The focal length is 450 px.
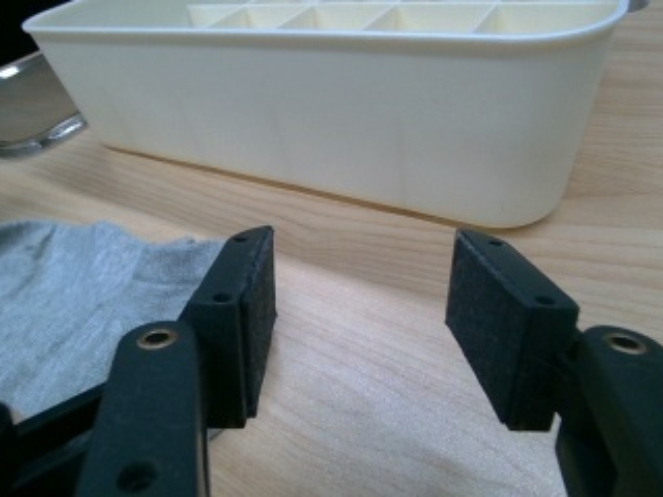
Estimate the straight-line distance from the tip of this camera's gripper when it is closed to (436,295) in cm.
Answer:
5.7

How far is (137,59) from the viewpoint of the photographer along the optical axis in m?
0.20

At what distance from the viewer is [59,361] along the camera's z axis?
0.15 metres

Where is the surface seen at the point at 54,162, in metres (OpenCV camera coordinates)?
(-0.178, -0.055, 0.285)

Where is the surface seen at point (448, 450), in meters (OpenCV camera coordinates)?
(0.032, 0.054, 0.121)

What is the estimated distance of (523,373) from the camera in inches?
2.93

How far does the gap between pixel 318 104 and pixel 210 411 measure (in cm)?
12.8

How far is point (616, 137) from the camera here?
0.704 ft

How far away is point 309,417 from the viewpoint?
0.13m

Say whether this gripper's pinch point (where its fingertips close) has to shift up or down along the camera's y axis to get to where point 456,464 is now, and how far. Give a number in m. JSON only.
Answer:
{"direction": "down", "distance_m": 0.048}

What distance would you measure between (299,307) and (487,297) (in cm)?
9.2

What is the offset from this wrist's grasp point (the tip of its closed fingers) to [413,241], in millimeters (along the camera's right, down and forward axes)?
(26, -12, 70)

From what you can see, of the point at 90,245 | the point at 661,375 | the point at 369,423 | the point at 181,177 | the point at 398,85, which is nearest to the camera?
the point at 661,375

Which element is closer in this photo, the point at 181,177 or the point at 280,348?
the point at 280,348

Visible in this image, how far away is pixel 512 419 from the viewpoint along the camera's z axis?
3.05 inches

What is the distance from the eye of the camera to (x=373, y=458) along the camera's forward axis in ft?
0.40

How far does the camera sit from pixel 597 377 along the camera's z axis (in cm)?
6.2

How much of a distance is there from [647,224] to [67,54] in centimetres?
27.9

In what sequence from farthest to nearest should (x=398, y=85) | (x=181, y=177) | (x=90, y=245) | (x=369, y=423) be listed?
1. (x=181, y=177)
2. (x=90, y=245)
3. (x=398, y=85)
4. (x=369, y=423)

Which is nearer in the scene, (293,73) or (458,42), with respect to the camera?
(458,42)

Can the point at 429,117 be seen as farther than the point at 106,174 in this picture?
No

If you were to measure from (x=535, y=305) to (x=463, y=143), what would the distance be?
0.10 meters

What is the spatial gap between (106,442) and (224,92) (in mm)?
169

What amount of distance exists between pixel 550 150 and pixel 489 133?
0.070 ft

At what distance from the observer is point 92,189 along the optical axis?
0.25m

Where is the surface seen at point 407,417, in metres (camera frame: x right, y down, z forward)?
(0.022, 0.049, 0.129)

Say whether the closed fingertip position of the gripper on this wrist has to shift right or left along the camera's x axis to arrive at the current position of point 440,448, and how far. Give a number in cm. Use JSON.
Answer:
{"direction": "right", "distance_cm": 2.2}
